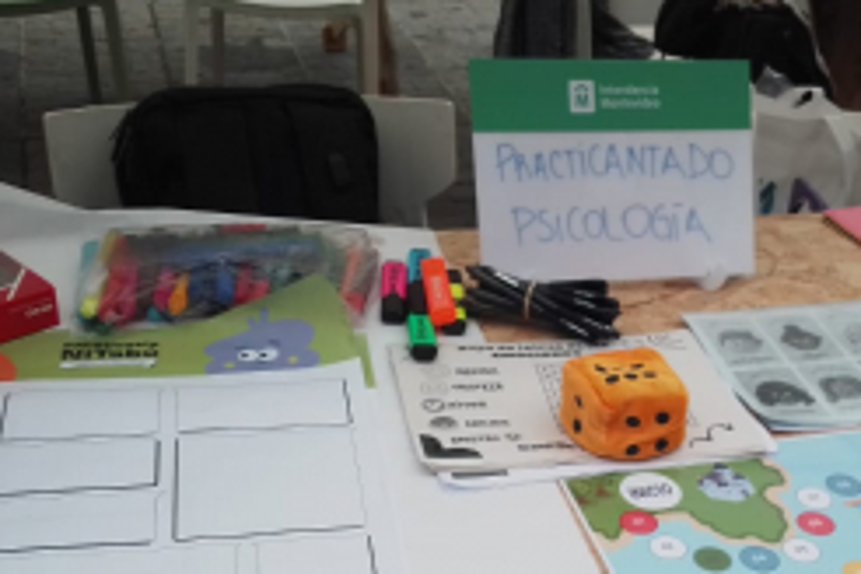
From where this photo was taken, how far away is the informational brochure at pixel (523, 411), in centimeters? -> about 141.9 cm
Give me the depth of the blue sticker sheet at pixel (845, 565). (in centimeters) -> about 129.2 cm
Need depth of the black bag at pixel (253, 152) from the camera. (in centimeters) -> about 192.8 cm
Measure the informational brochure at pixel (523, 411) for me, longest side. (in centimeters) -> about 30.3 cm
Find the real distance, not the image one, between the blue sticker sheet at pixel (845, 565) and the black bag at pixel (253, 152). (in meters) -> about 0.968 m
